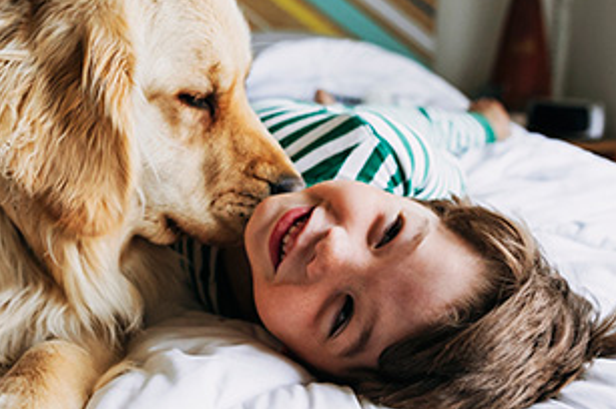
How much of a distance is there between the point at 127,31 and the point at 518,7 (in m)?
3.15

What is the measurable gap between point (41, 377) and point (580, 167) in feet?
5.33

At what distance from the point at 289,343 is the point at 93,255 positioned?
1.16 feet

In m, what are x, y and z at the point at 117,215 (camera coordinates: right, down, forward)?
(-0.30, 0.02, 1.00)

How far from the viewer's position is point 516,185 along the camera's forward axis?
1.86m

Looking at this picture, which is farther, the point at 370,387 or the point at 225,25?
the point at 225,25

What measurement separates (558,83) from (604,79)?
0.45 m

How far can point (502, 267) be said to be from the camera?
38.9 inches

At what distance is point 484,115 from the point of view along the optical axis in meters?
2.49

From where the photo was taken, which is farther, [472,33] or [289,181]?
[472,33]

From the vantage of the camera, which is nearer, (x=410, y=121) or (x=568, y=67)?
(x=410, y=121)

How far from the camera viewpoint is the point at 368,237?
994mm

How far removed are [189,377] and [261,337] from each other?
260 millimetres

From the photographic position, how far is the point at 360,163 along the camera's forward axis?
4.16 ft

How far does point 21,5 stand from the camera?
0.98 m

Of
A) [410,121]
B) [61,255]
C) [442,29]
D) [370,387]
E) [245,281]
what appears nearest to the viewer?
[370,387]

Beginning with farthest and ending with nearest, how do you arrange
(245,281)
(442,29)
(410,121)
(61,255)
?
1. (442,29)
2. (410,121)
3. (245,281)
4. (61,255)

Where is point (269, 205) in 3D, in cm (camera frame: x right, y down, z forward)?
(-6, 0, 105)

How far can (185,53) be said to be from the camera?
107 cm

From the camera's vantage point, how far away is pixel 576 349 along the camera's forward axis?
940 millimetres

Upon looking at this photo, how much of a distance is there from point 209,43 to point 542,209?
0.94 meters

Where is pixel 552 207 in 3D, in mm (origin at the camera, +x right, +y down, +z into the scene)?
(556, 10, 1667)

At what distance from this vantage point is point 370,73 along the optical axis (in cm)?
314
